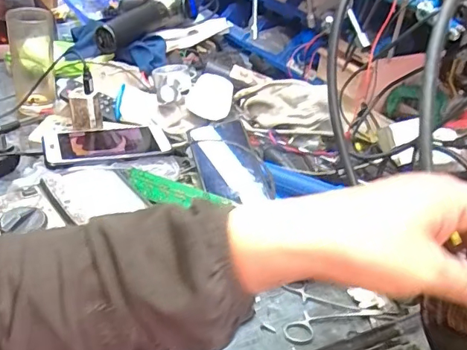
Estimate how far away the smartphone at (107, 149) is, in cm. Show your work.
Edge pixels: (42, 151), (169, 140)
Real span parallel to the image plane ≈ 16.3 cm
Span in pixels = √((169 − 42)² + (151 − 140)²) = 127 px
Focal length ≈ 490 px
Distance from the camera = focal length × real span / span in pixels = 490 × 16.3 / 127 = 62.9 cm
